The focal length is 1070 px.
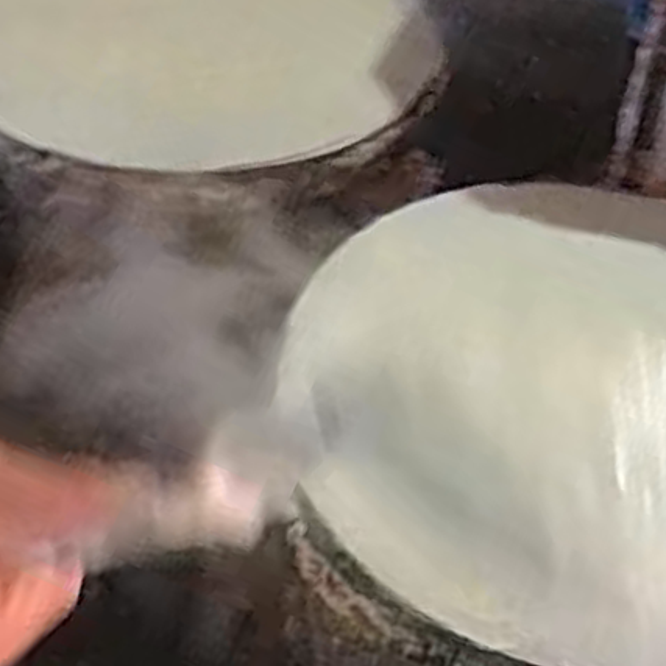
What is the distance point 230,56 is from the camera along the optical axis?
902 millimetres

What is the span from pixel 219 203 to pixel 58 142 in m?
0.125

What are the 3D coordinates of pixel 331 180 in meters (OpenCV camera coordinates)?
(0.000, -0.116, 0.799)

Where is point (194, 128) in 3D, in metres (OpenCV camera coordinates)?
(-0.103, -0.156, 0.815)

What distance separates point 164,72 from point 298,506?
43.4cm

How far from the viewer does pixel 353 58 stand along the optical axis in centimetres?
88.5

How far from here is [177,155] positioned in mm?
794

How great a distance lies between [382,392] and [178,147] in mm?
235

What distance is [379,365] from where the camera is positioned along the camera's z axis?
0.793 meters

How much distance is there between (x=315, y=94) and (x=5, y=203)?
0.837 feet

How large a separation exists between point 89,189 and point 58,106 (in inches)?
3.02

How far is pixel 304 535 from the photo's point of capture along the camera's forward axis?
1.905ft

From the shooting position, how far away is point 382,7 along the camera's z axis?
982mm

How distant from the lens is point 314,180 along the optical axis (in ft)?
2.614

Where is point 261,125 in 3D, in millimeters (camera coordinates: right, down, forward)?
(-54, -160, 817)

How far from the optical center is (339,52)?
0.900 metres

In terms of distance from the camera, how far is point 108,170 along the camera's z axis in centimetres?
78.5
